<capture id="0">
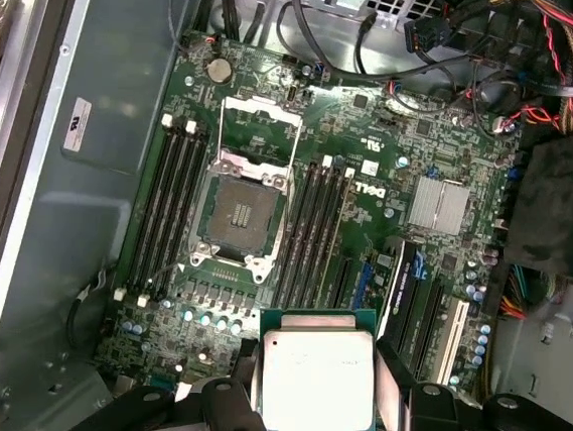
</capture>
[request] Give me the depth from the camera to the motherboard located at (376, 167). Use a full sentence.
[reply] The distance between the lens and the motherboard located at (376, 167) is 13.4 inches.
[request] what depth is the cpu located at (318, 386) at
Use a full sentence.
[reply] The camera is separated from the cpu located at (318, 386) by 5.7 inches.
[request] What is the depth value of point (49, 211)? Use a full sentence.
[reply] The camera sees point (49, 211) at a depth of 9.0 inches.
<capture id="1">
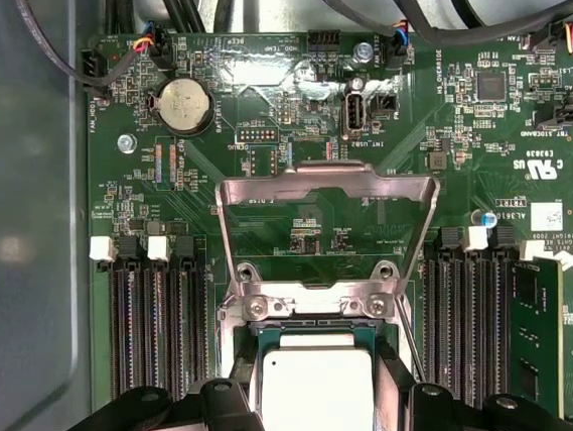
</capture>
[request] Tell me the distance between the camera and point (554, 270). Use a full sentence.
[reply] From the lens, point (554, 270) is about 5.1 inches away.
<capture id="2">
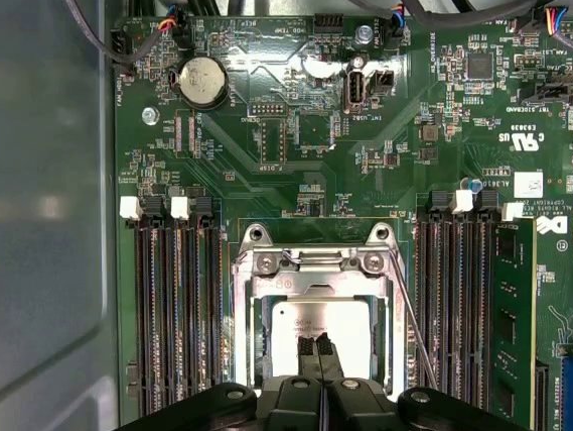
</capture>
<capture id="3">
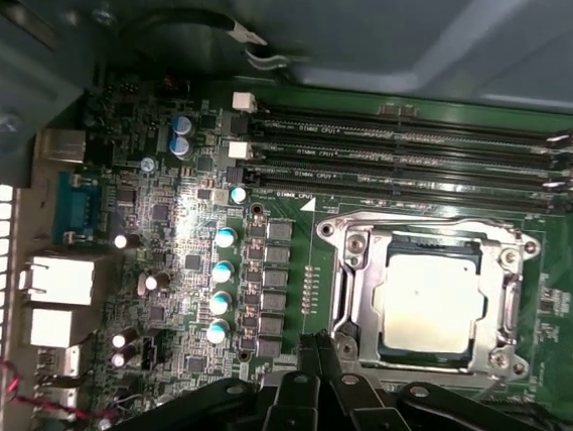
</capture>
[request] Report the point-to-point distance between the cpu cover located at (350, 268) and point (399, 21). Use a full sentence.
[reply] Measured point to point, the cpu cover located at (350, 268) and point (399, 21) are 3.9 inches apart.
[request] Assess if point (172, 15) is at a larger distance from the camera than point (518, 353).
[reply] No.
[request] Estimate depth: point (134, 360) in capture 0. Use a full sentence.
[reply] Point (134, 360) in capture 0 has a depth from the camera of 13.4 inches.
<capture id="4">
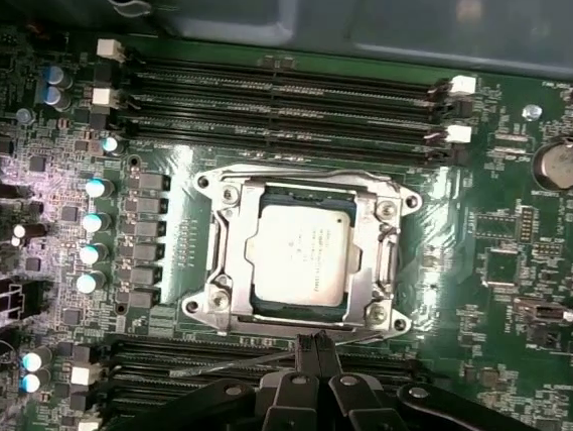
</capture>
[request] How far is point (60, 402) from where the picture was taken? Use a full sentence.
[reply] The estimated depth of point (60, 402) from the camera is 7.1 inches.
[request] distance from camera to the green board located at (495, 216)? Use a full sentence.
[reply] The green board located at (495, 216) appears at a camera distance of 7.1 inches.
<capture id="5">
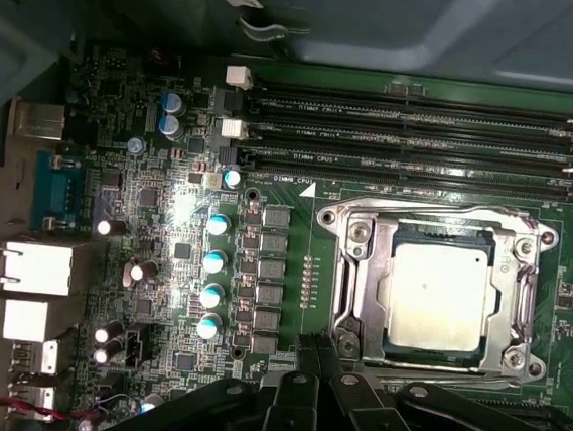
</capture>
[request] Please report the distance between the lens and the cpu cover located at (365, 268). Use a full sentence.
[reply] The distance from the camera to the cpu cover located at (365, 268) is 6.3 inches.
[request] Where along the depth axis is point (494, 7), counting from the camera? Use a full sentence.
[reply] Seen from the camera, point (494, 7) lies at a depth of 4.5 inches.
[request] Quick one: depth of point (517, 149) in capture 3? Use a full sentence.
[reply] Measured from the camera, point (517, 149) in capture 3 is 7.0 inches away.
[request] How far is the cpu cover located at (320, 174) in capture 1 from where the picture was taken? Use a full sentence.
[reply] Measured from the camera, the cpu cover located at (320, 174) in capture 1 is 4.3 inches away.
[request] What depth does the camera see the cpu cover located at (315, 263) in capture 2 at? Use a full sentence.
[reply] The range from the camera to the cpu cover located at (315, 263) in capture 2 is 6.8 inches.
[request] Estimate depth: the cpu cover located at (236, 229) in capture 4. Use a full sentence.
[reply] Along the camera's viewing axis, the cpu cover located at (236, 229) in capture 4 is 6.9 inches out.
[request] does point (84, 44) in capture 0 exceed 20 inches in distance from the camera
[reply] No.
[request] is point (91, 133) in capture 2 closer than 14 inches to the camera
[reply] Yes.
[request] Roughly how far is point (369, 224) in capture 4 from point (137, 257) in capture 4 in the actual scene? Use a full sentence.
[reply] The vector from point (369, 224) in capture 4 to point (137, 257) in capture 4 has a length of 4.0 inches.
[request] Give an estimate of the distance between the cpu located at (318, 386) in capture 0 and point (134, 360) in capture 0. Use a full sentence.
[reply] Measured in 3D, the distance from the cpu located at (318, 386) in capture 0 to point (134, 360) in capture 0 is 9.8 inches.
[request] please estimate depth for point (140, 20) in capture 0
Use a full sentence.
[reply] The distance between the lens and point (140, 20) in capture 0 is 10.6 inches.
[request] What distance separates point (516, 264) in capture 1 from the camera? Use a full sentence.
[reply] The z-distance from the camera to point (516, 264) in capture 1 is 5.9 inches.
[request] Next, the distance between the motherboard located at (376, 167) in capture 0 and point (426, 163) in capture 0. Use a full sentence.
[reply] Going straight from the motherboard located at (376, 167) in capture 0 to point (426, 163) in capture 0 covers 1.7 inches.
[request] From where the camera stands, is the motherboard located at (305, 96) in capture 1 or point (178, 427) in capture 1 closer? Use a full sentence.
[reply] Between the motherboard located at (305, 96) in capture 1 and point (178, 427) in capture 1, the lens is nearest to point (178, 427) in capture 1.
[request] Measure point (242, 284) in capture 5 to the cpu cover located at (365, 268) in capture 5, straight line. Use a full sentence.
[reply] The cpu cover located at (365, 268) in capture 5 lies at a distance from point (242, 284) in capture 5 of about 2.0 inches.
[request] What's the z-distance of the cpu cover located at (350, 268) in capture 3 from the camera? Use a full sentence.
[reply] The cpu cover located at (350, 268) in capture 3 sits 6.9 inches from the camera.
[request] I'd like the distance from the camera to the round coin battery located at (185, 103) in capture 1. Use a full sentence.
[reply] The distance between the lens and the round coin battery located at (185, 103) in capture 1 is 6.0 inches.
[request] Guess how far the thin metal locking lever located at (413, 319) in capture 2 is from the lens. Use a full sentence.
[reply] The range from the camera to the thin metal locking lever located at (413, 319) in capture 2 is 6.9 inches.
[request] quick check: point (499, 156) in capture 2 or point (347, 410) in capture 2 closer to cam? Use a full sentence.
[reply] For point (499, 156) in capture 2 versus point (347, 410) in capture 2, closer to the camera is point (347, 410) in capture 2.
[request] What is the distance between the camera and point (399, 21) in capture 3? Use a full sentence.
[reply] From the lens, point (399, 21) in capture 3 is about 4.9 inches away.
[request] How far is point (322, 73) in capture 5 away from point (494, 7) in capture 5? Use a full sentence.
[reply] The distance separating point (322, 73) in capture 5 and point (494, 7) in capture 5 is roughly 2.7 inches.
